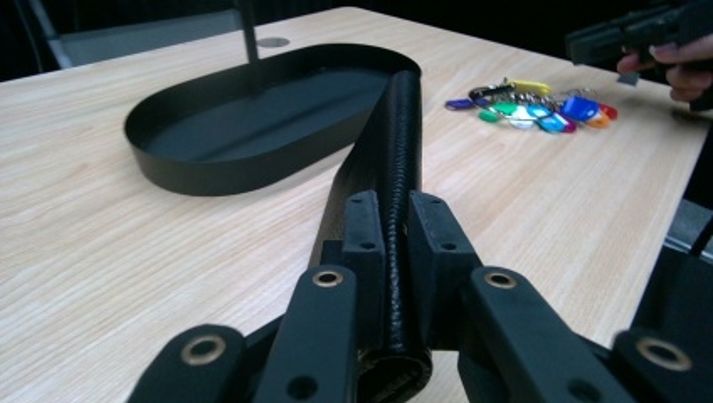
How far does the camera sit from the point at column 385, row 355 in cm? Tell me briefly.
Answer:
That's 8.3 cm.
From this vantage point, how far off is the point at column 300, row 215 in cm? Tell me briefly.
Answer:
I'd estimate 25.5 cm.
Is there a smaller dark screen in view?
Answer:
No.
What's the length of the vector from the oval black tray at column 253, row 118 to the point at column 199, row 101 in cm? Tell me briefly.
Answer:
It's about 5.7 cm.
